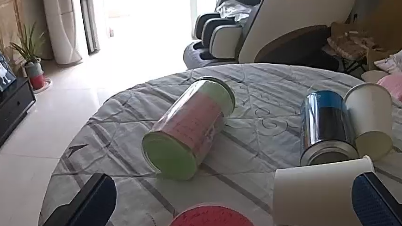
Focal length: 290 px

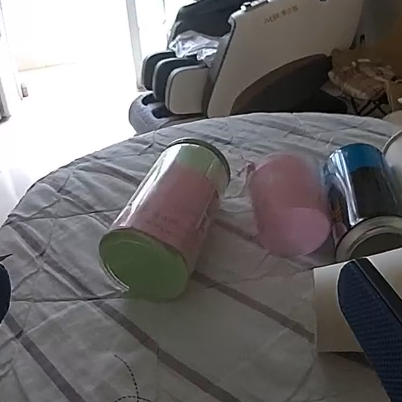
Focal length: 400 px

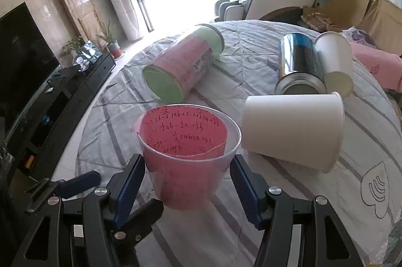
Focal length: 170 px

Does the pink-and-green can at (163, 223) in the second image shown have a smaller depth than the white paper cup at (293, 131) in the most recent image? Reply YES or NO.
NO

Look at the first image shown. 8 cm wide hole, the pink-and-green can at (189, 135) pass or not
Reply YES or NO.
YES

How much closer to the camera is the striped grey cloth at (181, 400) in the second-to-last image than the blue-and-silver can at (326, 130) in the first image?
9.9 cm

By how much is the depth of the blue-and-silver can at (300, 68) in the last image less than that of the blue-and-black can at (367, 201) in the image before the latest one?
10.9 cm

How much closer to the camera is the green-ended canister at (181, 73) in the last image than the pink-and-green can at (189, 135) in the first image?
8.6 cm

